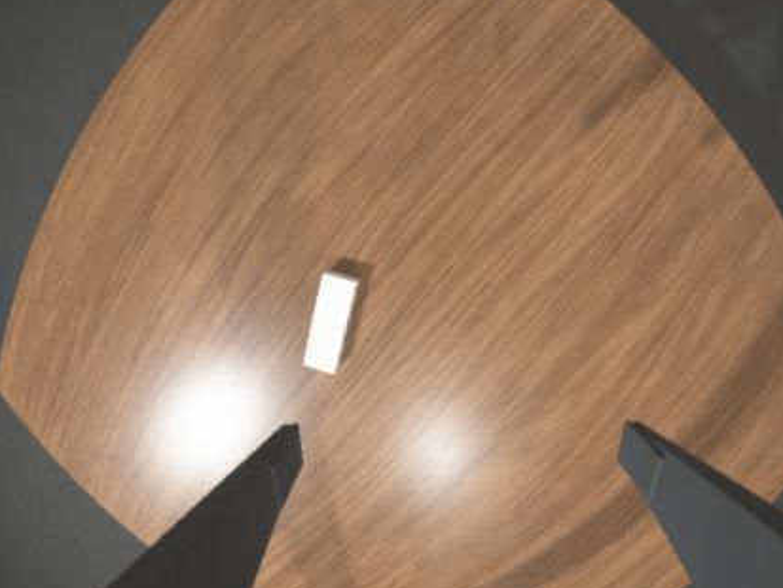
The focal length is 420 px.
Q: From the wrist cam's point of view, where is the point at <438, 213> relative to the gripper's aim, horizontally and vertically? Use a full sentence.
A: Pointing the fingers straight at the point at <438, 213> calls for a shift of 0.0 centimeters left and 6.8 centimeters up.
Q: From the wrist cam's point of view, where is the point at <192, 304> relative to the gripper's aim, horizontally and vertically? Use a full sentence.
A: Pointing the fingers straight at the point at <192, 304> calls for a shift of 20.4 centimeters left and 0.1 centimeters up.
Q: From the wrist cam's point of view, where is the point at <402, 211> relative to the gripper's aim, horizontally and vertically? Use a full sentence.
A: Pointing the fingers straight at the point at <402, 211> calls for a shift of 2.6 centimeters left and 6.9 centimeters up.
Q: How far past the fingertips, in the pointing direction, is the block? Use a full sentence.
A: The approach-axis offset between the TCP and the block is 18.9 centimeters.
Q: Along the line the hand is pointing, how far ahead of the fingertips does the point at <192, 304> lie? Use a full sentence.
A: The forward offset of the point at <192, 304> from the gripper's fingertips along the approach axis is 20.6 centimeters.
